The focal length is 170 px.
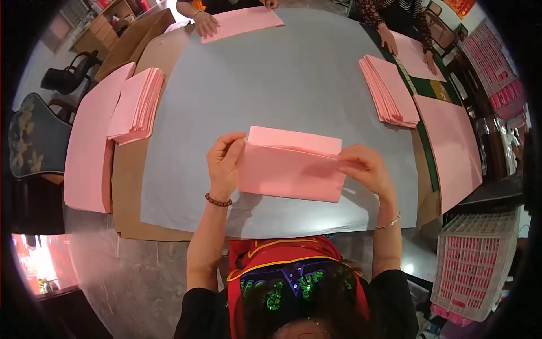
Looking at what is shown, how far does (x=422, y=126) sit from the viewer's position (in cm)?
50.5

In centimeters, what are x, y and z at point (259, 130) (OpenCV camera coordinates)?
(-3.1, -11.4, 46.5)

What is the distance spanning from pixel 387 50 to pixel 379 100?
416 millimetres

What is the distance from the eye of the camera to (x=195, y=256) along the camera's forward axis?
0.290 metres

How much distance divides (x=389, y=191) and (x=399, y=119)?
319mm

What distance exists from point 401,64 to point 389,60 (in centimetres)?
6.3

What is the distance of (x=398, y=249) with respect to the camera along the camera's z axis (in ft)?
0.889

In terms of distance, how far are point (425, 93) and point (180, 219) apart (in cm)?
113.5

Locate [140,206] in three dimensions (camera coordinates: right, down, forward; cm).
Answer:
(-41.9, 11.2, 43.3)

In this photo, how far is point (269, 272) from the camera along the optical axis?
0.789 feet

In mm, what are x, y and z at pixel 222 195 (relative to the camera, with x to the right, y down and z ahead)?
(-88, 43, 305)

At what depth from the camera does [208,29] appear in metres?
0.520

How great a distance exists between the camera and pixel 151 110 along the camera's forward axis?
46.8 cm

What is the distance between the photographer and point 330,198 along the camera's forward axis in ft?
1.371

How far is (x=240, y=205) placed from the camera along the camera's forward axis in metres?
0.431

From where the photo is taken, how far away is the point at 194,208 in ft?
1.470

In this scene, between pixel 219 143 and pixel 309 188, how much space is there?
9.26 inches

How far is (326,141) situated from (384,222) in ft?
0.805
